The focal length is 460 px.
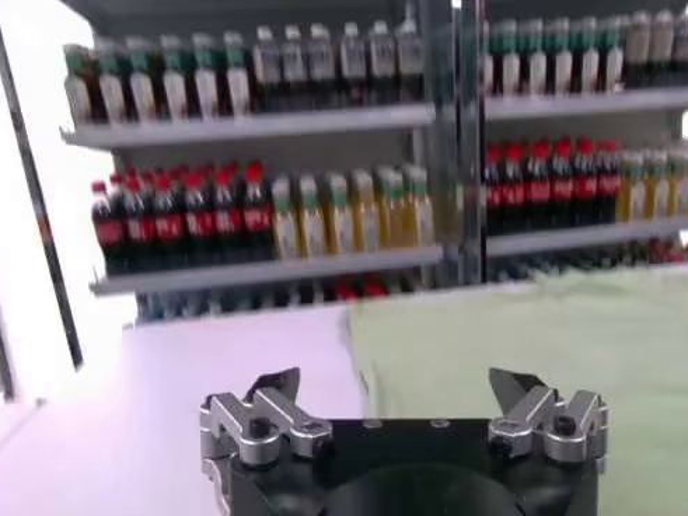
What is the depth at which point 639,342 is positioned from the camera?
0.481 m

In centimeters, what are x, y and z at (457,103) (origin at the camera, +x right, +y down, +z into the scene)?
(26.1, -35.3, 104.8)

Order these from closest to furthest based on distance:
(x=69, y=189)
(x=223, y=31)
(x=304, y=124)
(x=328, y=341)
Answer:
(x=328, y=341) → (x=304, y=124) → (x=223, y=31) → (x=69, y=189)

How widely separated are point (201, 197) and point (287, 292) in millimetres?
397

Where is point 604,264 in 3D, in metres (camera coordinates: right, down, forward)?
(0.812, 0.019, 1.390)

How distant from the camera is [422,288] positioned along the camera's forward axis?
4.437ft

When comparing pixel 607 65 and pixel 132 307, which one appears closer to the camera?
pixel 607 65

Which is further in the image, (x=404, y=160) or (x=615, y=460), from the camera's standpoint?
(x=404, y=160)

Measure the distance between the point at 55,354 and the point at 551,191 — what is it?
1.875 m

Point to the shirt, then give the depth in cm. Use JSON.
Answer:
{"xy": [594, 365], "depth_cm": 44.7}

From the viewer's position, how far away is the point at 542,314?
1.882 feet

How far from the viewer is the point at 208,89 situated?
1.127m

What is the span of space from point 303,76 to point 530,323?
856mm

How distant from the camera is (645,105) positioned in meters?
1.221

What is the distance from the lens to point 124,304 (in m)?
1.718

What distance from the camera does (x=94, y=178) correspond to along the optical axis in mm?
1609

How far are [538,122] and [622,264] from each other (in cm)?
52.9

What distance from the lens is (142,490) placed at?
34.2 cm
